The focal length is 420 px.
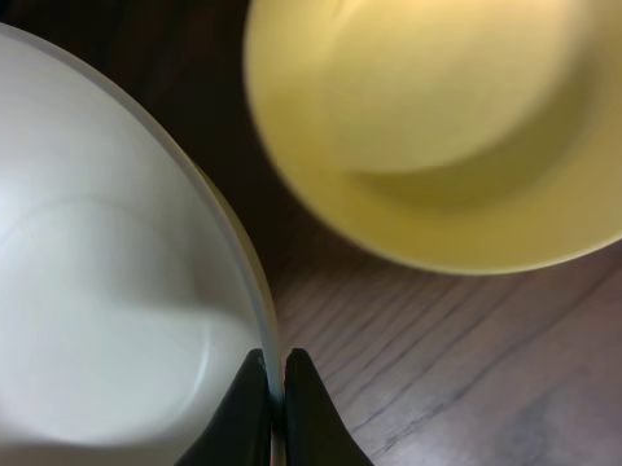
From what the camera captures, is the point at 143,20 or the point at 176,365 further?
the point at 143,20

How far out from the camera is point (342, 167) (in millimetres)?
154

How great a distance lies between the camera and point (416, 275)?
0.16m

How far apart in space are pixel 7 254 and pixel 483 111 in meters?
0.17

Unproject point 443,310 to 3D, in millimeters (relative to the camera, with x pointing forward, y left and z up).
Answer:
(154, -47, -27)

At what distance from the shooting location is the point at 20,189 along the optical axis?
0.13 m

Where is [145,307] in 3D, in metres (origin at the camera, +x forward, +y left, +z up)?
(0.137, 0.055, -0.025)

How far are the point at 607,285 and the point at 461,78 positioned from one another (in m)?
0.08

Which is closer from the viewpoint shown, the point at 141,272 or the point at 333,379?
the point at 141,272

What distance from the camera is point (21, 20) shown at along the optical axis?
0.573ft

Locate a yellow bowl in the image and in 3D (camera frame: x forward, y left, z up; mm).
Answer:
(472, 117), at (149, -55, 40)

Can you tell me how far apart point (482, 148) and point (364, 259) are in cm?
5.6

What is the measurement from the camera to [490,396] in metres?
0.15

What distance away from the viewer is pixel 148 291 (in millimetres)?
136

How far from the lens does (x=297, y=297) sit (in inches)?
6.35

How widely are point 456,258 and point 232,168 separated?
0.09 meters

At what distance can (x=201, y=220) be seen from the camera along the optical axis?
126 mm
